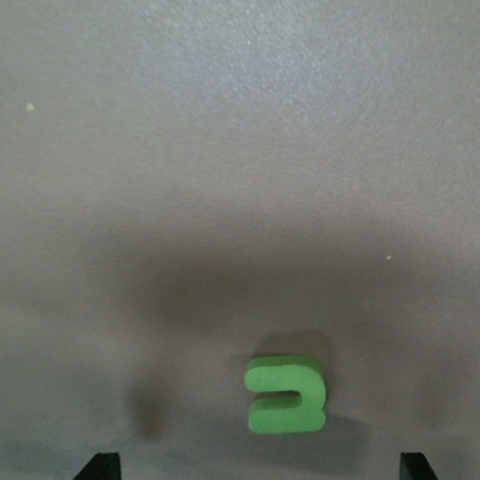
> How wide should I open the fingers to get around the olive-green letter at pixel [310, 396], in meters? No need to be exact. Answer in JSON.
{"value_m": 0.02}
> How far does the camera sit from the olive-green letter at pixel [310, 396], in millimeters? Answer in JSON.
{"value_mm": 145}
